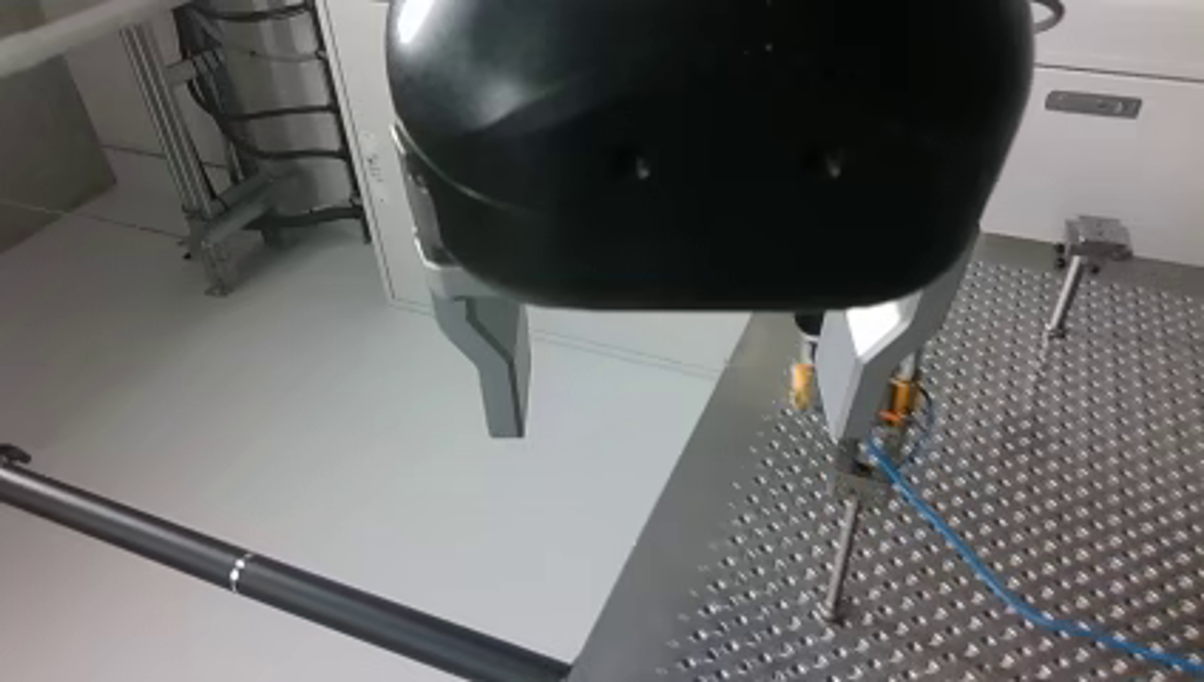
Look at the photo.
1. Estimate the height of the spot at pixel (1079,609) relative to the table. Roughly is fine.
0 centimetres
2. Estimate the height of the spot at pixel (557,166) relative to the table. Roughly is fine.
42 centimetres
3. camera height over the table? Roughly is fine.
45 centimetres
